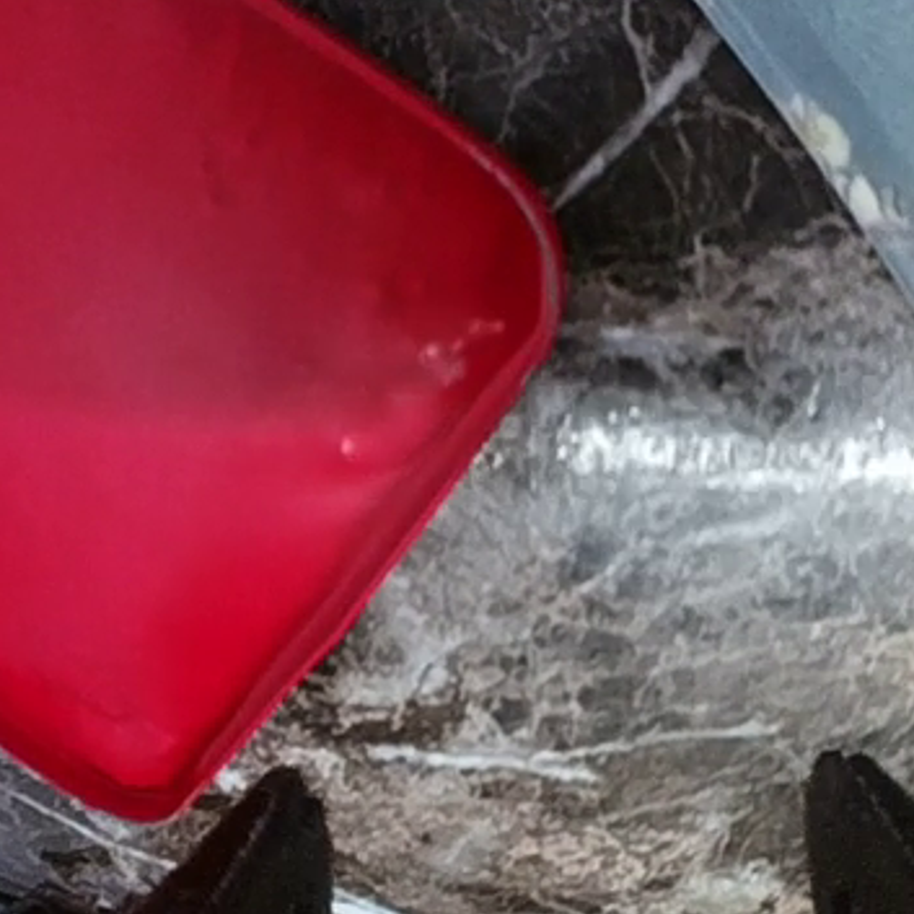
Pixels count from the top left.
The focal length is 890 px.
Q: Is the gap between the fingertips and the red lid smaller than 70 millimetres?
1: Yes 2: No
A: 2
